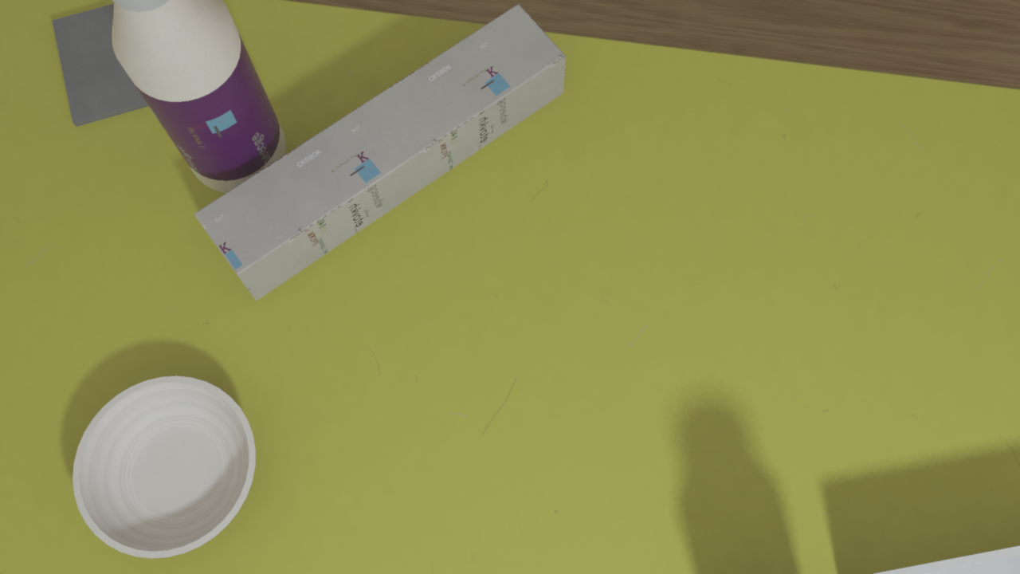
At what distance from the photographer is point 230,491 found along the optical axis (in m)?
0.48

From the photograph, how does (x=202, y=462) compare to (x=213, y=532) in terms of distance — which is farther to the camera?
(x=202, y=462)

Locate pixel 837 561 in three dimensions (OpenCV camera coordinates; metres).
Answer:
(0.152, 0.128, 0.473)

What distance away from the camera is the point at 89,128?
1.824 feet

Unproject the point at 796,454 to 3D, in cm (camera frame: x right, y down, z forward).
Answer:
(13.8, 8.1, 49.0)

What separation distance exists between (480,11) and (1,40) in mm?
1123

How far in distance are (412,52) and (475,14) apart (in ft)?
3.61

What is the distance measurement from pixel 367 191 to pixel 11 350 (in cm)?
19.8

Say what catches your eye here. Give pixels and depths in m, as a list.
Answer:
- bowl (164, 466): 0.488 m

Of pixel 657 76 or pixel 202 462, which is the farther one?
pixel 657 76

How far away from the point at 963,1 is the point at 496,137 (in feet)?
4.46

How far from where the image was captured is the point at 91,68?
0.56 m

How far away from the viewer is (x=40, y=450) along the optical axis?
495mm

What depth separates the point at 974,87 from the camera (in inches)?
22.01

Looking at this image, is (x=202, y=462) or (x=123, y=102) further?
(x=123, y=102)

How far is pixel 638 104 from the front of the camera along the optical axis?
0.56 meters

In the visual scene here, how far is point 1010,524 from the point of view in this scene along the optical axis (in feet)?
1.57

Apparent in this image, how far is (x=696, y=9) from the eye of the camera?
1.63 m
